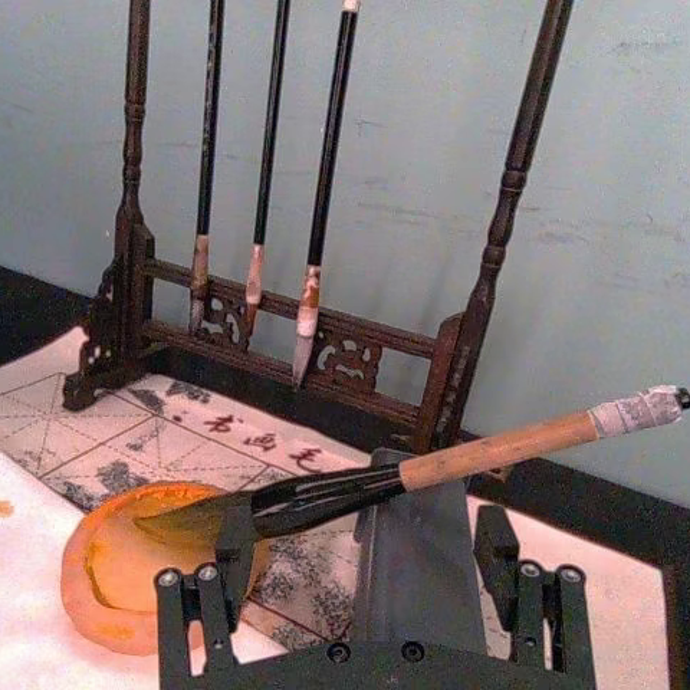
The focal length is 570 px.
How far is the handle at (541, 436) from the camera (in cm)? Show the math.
Real size ≈ 10.4 cm
Edges: (400, 474), (677, 401)
Size in the image = √((677 − 400)² + (474 − 401)²) = 286 px
Depth = focal length × real size ÷ size in the image = 570 × 10.4 ÷ 286 = 20.7 cm
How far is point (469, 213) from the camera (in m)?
0.41
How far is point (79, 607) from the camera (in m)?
0.23
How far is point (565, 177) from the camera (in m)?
0.38
